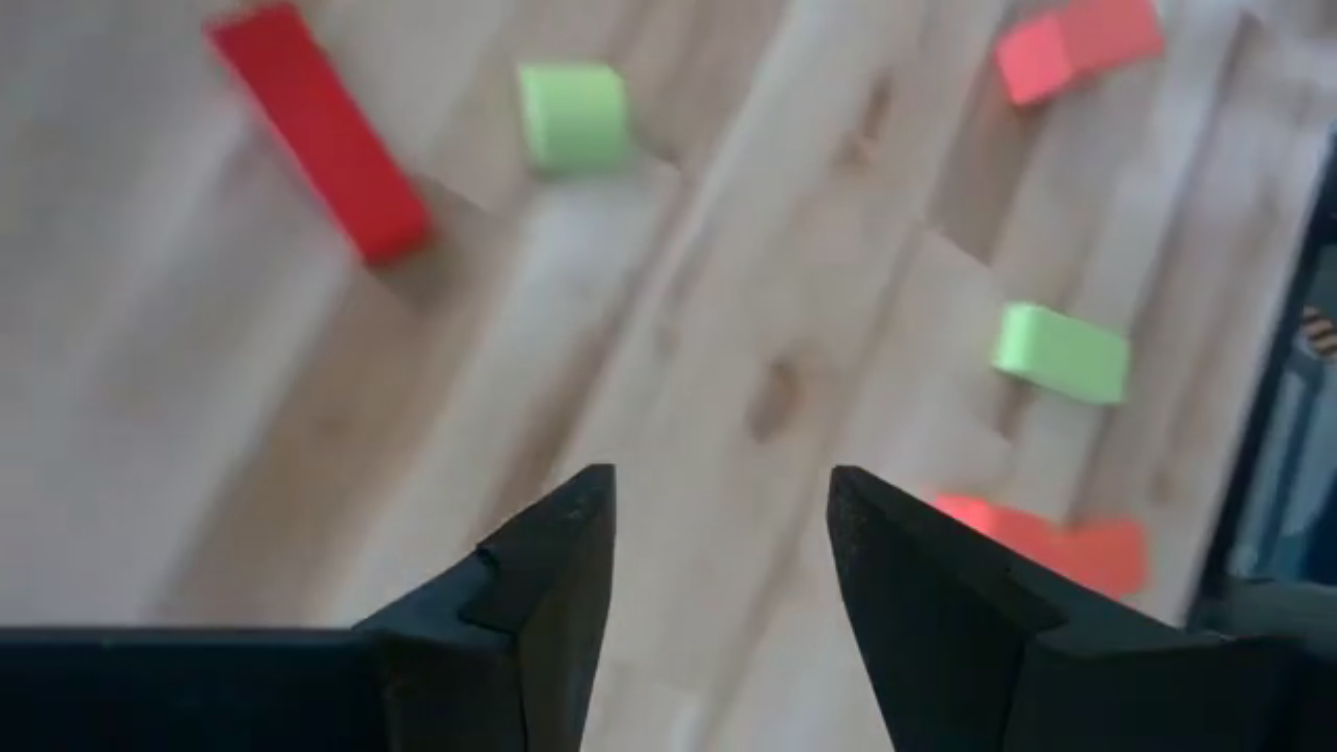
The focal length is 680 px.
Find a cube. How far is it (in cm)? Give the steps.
Position in the image: (573, 95)
Edges: (574, 65), (574, 172)
Size in the image = 172 - 65 = 107 px
Actual size ~ 3.4 cm
Depth = focal length * actual size / size in the image = 680 * 3.4 / 107 = 21.6 cm
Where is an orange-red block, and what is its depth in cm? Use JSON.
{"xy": [1093, 554], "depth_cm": 28.8}
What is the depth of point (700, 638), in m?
0.243
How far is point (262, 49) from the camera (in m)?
0.190
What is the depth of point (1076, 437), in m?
0.308
